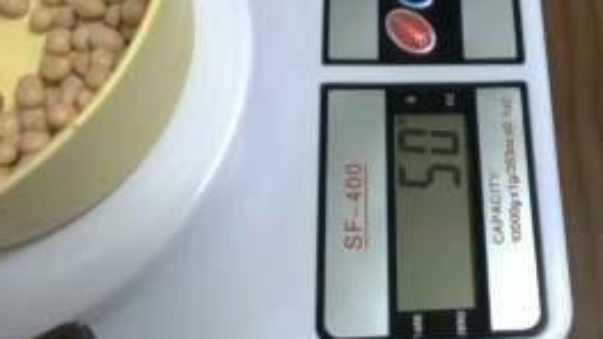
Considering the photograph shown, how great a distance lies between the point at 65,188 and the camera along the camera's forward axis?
0.163 m

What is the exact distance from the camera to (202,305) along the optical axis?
190 millimetres

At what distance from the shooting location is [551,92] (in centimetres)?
21.1

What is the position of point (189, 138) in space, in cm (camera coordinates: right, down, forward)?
(-2.6, -0.8, 19.0)

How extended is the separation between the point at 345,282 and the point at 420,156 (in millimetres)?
38

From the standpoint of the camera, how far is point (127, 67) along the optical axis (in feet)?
0.492

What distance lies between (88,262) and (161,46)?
5.4 cm

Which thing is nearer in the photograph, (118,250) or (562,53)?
(118,250)

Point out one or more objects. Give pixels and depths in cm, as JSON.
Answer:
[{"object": "scale", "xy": [251, 230], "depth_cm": 19.4}]

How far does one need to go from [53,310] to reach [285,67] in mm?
80

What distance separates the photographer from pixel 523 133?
0.635ft

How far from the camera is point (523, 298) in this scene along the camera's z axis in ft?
0.588

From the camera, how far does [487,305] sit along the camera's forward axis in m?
0.180

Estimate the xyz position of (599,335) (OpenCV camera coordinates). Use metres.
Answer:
(0.077, 0.044, 0.186)

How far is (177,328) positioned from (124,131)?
0.051 metres

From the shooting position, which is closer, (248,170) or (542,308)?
(542,308)

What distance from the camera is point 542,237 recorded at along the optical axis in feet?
0.603
